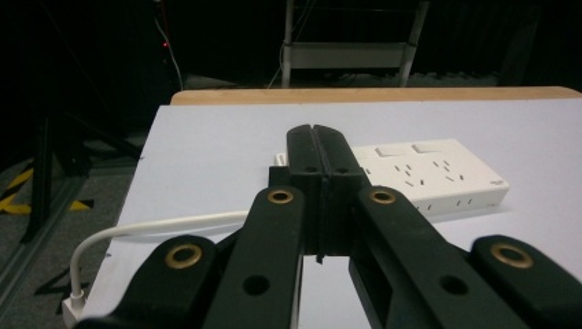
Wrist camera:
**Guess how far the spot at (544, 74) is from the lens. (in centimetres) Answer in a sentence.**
From the lens, the spot at (544, 74) is about 106.3 cm away.

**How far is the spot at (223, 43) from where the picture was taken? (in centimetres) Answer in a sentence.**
The spot at (223, 43) sits 204.0 cm from the camera.

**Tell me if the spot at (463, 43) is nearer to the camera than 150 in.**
yes

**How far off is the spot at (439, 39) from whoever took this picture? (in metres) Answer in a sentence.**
Looking through the camera, the spot at (439, 39) is about 2.494 m away.

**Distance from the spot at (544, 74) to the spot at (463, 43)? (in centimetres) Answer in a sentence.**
Taking depth into account, the spot at (463, 43) and the spot at (544, 74) are 173.7 cm apart.

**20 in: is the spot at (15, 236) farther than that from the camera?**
yes

